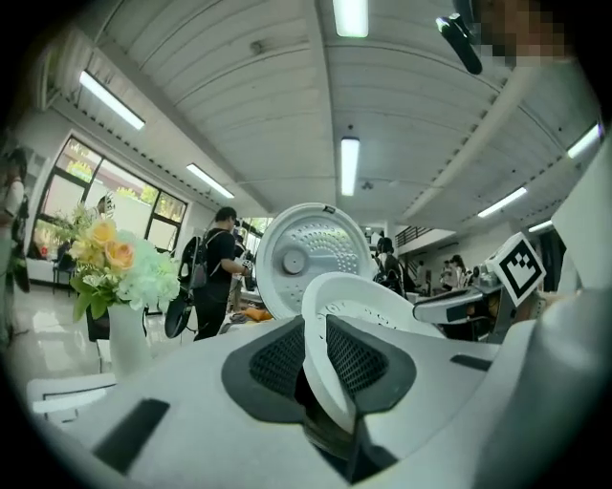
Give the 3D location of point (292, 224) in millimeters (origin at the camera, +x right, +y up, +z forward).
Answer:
(-36, 37, 268)

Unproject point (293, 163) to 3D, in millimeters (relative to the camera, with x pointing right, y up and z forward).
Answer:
(-313, 1385, 2279)

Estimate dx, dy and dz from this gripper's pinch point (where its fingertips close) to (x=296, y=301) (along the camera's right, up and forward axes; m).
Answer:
(-0.034, -0.050, 0.141)

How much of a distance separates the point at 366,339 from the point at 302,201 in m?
3.69

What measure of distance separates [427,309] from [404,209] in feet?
12.98

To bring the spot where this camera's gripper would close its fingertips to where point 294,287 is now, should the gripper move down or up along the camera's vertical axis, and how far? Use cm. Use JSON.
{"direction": "down", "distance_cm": 2.4}

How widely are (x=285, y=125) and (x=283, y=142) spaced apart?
30.5 cm

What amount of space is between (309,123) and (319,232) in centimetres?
190.2

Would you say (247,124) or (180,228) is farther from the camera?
(180,228)

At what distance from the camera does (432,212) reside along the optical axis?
302.4 centimetres

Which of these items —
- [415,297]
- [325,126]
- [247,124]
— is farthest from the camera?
[415,297]

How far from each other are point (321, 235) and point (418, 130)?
2.14 m

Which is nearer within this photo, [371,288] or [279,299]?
[371,288]

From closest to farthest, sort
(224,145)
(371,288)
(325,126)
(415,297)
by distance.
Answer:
(371,288) → (325,126) → (224,145) → (415,297)

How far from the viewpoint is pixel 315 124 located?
1499mm

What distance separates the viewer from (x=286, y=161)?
2.23m

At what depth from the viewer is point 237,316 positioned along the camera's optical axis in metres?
1.89

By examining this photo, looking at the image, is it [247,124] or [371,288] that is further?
[247,124]

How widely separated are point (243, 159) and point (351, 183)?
1904 mm

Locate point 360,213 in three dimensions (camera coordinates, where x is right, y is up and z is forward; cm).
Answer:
(130.9, 82.1, 366.6)

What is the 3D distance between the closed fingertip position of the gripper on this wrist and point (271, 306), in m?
0.14

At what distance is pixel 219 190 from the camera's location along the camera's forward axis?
8.394ft

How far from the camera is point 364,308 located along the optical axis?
0.20 meters

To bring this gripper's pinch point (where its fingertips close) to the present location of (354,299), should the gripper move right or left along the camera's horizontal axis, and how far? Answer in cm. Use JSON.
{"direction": "right", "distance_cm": 5.5}

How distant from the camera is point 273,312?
21.5 centimetres

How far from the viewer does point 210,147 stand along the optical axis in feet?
5.90

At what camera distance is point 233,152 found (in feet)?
6.60
